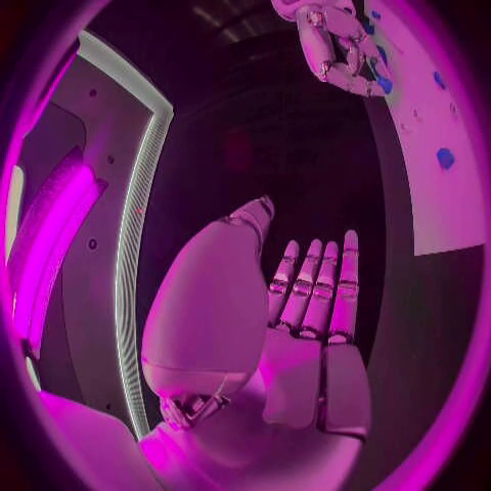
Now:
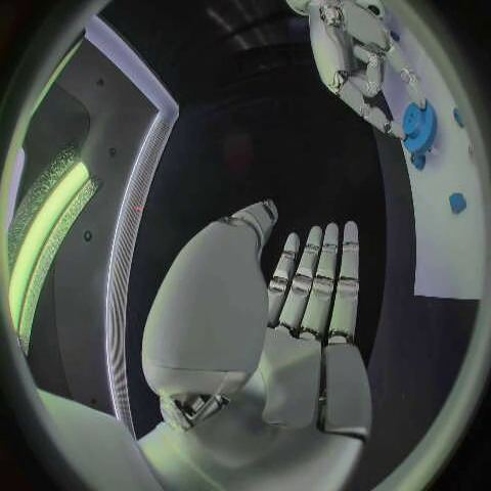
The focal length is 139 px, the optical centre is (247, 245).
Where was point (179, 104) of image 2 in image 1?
[173, 104]
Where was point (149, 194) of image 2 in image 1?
[150, 196]
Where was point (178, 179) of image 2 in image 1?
[178, 178]
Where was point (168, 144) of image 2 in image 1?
[165, 145]
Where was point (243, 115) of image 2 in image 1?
[238, 107]
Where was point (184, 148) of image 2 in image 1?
[182, 147]
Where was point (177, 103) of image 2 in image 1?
[171, 103]
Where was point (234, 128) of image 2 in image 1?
[230, 121]
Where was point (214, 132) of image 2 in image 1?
[210, 128]
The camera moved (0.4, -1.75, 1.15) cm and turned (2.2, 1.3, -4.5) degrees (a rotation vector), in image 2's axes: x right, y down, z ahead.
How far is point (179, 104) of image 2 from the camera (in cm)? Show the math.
In image 1: (173, 104)
Lens distortion: too large to triangulate
Depth by eye ≈ 123.9 cm
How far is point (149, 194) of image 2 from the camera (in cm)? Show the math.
In image 1: (150, 196)
Lens distortion: too large to triangulate
Depth by eye ≈ 106.0 cm
